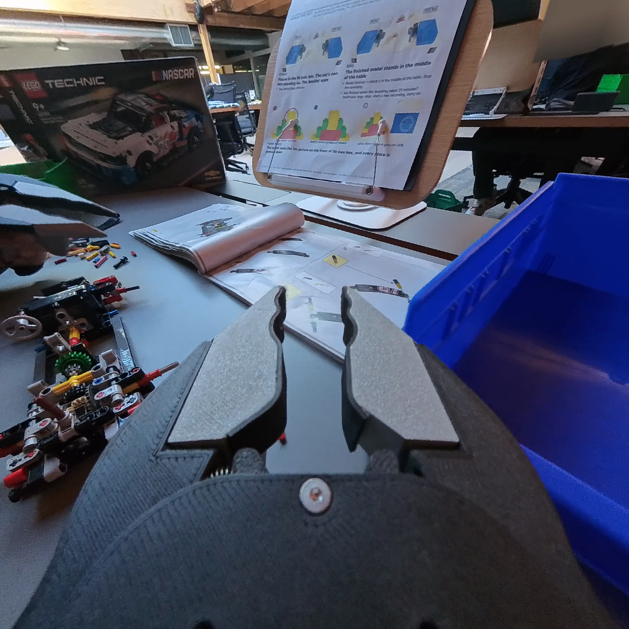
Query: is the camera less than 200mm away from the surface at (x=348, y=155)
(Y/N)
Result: N.
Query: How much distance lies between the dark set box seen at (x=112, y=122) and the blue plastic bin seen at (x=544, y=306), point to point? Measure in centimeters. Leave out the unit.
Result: 93.9
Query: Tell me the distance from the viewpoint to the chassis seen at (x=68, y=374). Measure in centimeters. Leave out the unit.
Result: 20.7
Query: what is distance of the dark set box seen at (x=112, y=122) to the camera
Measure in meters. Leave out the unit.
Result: 0.645
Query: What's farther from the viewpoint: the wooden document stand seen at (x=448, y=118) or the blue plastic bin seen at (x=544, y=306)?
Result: wooden document stand
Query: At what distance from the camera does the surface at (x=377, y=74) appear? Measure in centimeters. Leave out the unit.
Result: 35.2
